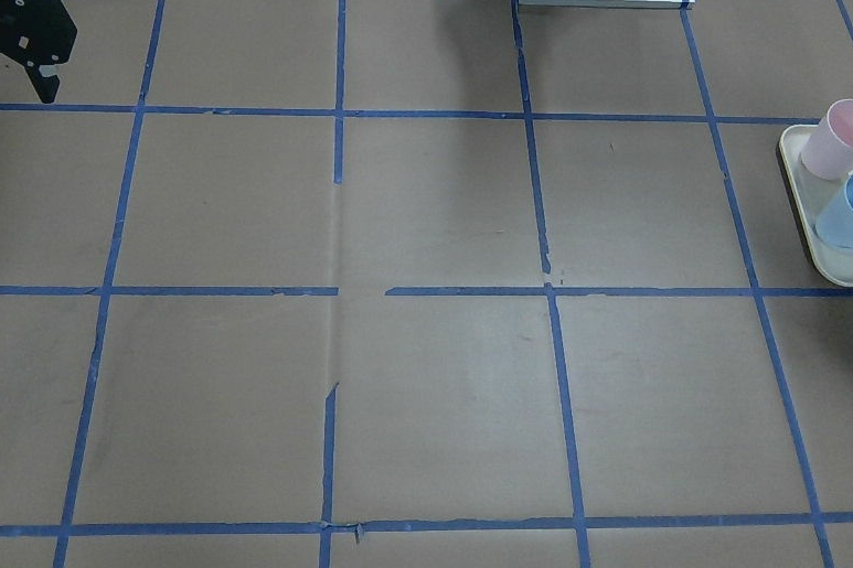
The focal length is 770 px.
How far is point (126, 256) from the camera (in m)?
0.863
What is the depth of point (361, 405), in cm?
79.4
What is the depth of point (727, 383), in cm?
82.6
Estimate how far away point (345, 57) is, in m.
1.013
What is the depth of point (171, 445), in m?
0.764
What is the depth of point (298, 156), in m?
0.942
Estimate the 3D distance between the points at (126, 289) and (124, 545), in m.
0.257
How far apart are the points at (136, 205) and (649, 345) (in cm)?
60.1
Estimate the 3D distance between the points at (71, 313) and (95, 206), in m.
0.130
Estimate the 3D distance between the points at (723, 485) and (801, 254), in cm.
29.5
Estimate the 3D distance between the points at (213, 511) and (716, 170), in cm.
69.4
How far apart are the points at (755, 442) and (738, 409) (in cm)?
3.5
